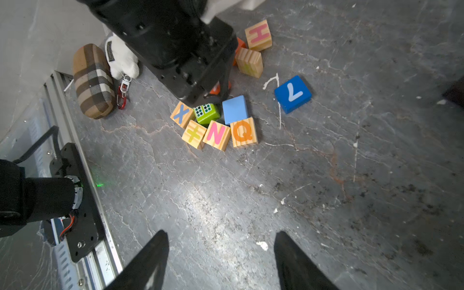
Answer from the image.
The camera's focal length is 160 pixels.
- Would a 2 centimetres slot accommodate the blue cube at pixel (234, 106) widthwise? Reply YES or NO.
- NO
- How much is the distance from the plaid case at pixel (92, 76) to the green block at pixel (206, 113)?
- A string stretched from the plaid case at pixel (92, 76) to the green block at pixel (206, 113) would measure 24.2 centimetres.
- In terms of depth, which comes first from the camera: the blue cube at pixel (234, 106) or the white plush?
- Of the blue cube at pixel (234, 106) and the white plush, the one in front from the camera's view is the blue cube.
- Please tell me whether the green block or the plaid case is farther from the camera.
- Of the green block and the plaid case, the one farther from the camera is the plaid case.
